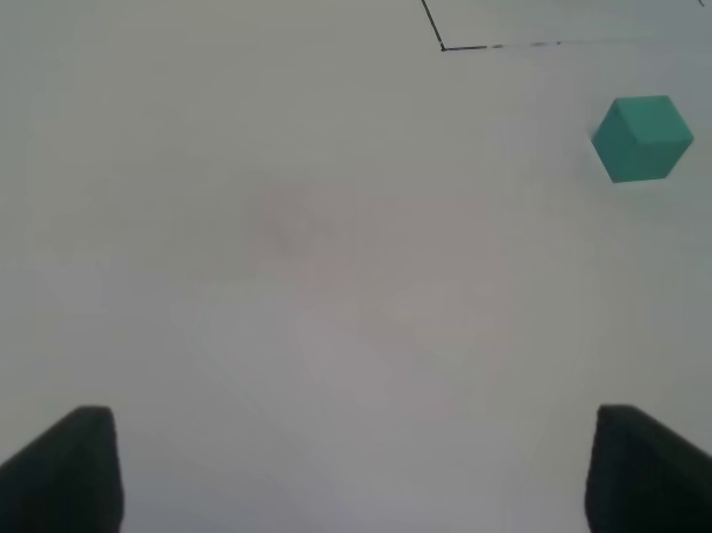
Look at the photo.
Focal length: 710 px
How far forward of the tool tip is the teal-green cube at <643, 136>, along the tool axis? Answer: 344 mm
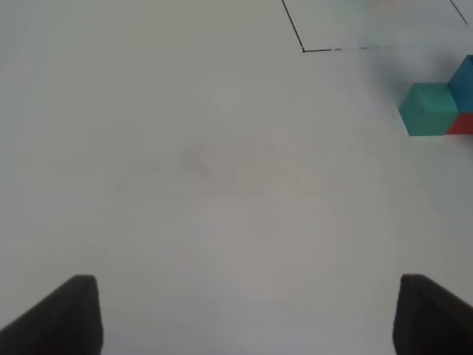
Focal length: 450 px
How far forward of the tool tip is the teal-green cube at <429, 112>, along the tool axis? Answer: 340 mm
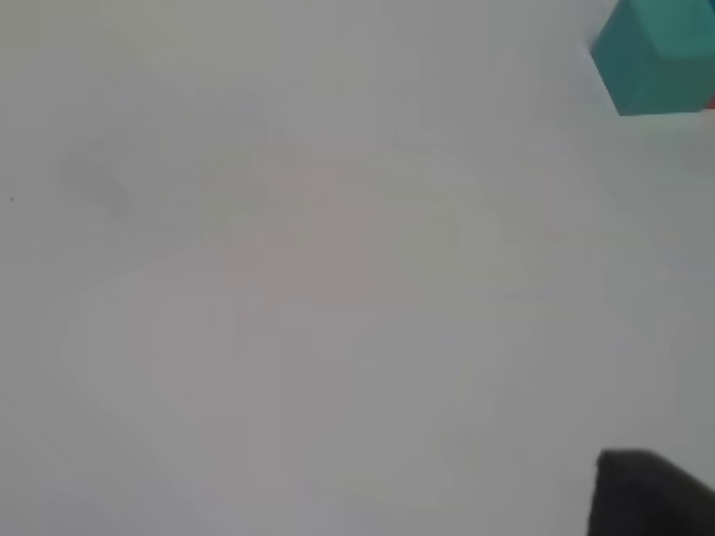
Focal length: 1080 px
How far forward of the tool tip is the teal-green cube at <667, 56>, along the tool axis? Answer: 340 mm
